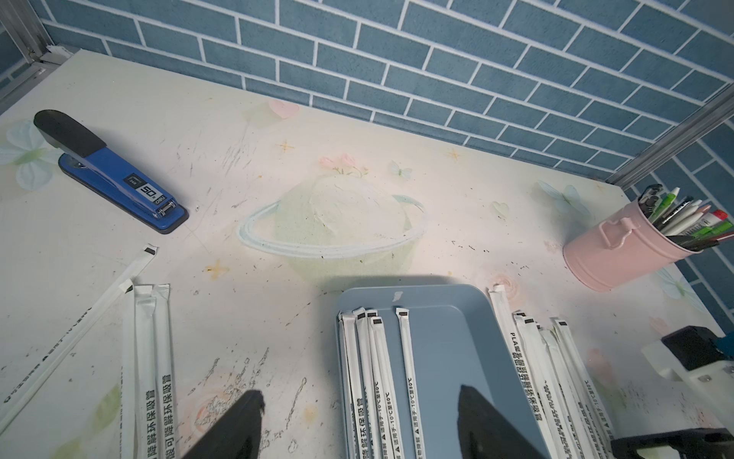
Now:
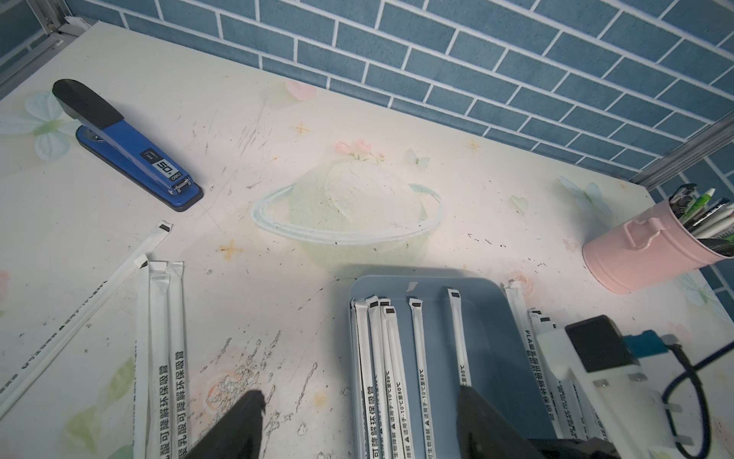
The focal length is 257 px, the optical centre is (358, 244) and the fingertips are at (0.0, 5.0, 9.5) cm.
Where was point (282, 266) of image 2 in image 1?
[269, 282]
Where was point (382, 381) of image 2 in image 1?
[371, 392]
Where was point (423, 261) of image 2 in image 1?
[409, 270]
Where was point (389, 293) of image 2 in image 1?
[375, 304]
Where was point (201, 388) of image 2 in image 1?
[190, 411]
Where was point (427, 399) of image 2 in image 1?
[416, 408]
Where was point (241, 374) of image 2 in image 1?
[230, 394]
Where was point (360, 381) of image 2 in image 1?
[349, 394]
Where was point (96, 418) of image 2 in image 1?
[82, 449]
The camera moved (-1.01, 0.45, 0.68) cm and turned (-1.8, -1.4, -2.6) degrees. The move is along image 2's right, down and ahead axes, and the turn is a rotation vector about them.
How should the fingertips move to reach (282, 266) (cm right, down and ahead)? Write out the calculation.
In image 1: (269, 282)
Lens distortion: small
Corrected for the turn = (269, 282) rotated by (1.8, 1.4, 2.6) degrees = (275, 270)
Shift in x = 275 - 282 = -7 px, too small to triangulate
Depth by eye ~ 28.6 cm
Right of the camera ~ -8.5 cm
Down from the camera ~ 2.2 cm
Offset = (right, down, depth) - fingertips = (-8.5, 2.2, 28.6) - (0.0, 5.0, 9.5) = (-8.5, -2.8, 19.1) cm
Between the fingers? no
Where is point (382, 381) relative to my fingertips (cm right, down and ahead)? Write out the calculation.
In image 1: (371, 392)
Lens distortion: small
Corrected for the turn = (371, 392) rotated by (1.8, 1.4, 2.6) degrees = (371, 382)
Shift in x = 371 - 382 = -11 px
Pixels from centre = 371 - 358 = 13 px
Depth = (focal length * move right - pixels from centre * move ahead) / shift = (257 * (-1.01) - 13 * 0.68) / (-11) = (-259.57 - 8.84) / (-11) = -268.41 / (-11) = 24.4 cm
Right of the camera ~ 2.3 cm
Down from the camera ~ 12.1 cm
Offset = (right, down, depth) - fingertips = (2.3, 12.1, 24.4) - (0.0, 5.0, 9.5) = (2.3, 7.1, 14.9) cm
Between the fingers? no
